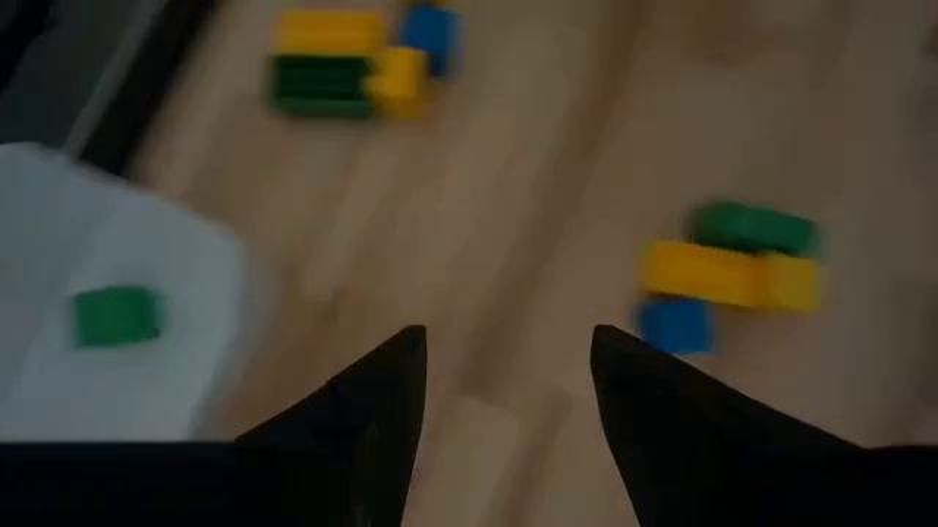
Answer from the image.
How far apart are the jaw tips and the blue cube located at (676, 319)?
=> approx 19.0 cm
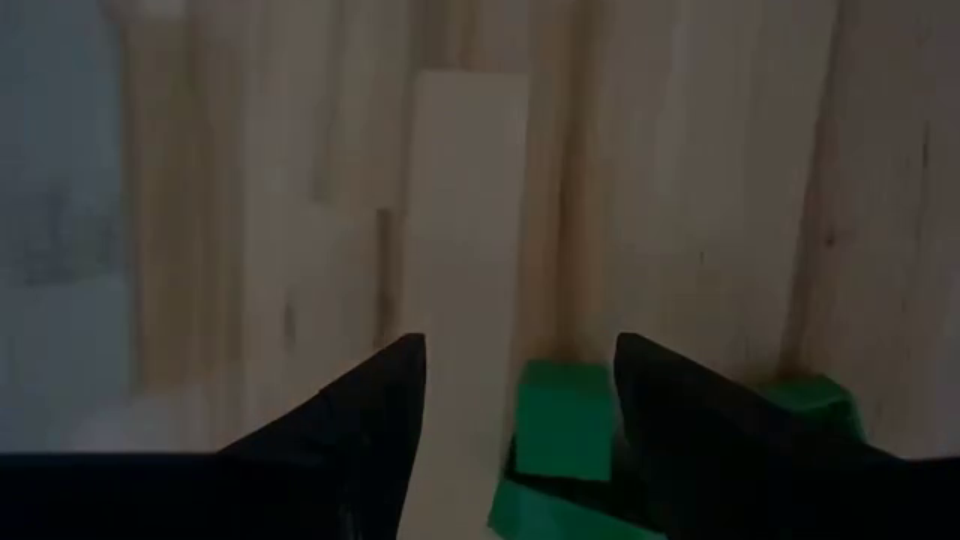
How far apart are the jaw tips and the green block located at (564, 399)?
=> approx 4.7 cm
